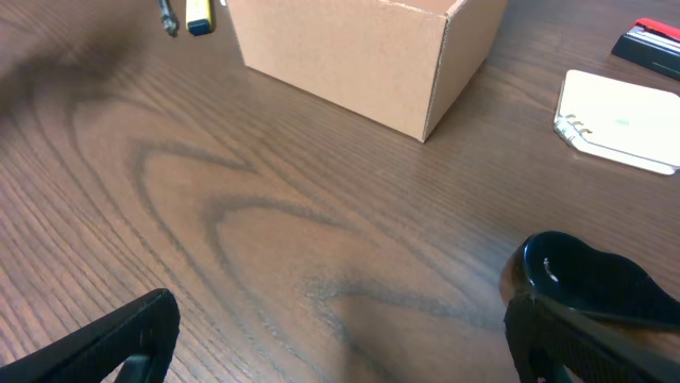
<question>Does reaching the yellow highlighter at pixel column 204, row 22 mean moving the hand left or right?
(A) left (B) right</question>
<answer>A</answer>
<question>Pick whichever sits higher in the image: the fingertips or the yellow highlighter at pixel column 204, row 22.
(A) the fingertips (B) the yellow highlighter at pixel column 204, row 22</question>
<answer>B</answer>
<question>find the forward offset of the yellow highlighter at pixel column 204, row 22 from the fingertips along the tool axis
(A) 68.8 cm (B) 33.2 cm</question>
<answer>B</answer>
